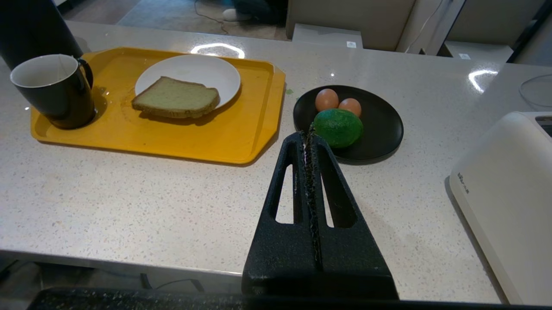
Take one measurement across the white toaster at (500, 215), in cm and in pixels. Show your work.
Physical size ≈ 20.8 cm
Edges: (500, 119), (500, 286)
Apparent size = 286 - 119 = 167 px
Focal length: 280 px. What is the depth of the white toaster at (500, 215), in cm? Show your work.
Distance from the camera = focal length * physical size / apparent size = 280 * 20.8 / 167 = 34.9 cm
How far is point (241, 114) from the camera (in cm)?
53.7
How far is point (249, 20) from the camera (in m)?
2.564
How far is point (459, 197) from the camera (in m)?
0.409
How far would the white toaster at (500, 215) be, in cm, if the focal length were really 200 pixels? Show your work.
Distance from the camera = focal length * physical size / apparent size = 200 * 20.8 / 167 = 24.9 cm
